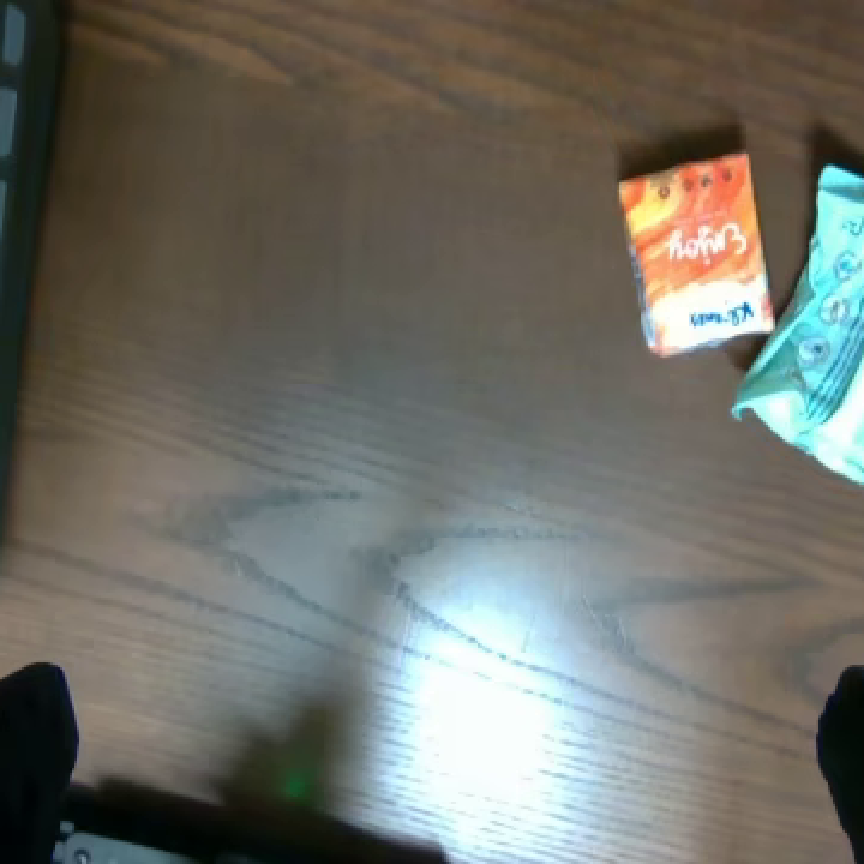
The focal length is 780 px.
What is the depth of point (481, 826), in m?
0.414
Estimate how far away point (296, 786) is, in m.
0.420
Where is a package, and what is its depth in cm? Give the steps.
Location: (692, 217)
Endpoints: (681, 166), (713, 344)
Apparent size = sqrt((713 - 681)^2 + (344 - 166)^2) = 181 px
True size ≈ 7.3 cm
Depth = focal length * true size / apparent size = 780 * 7.3 / 181 = 31.5 cm
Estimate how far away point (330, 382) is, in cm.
37.7
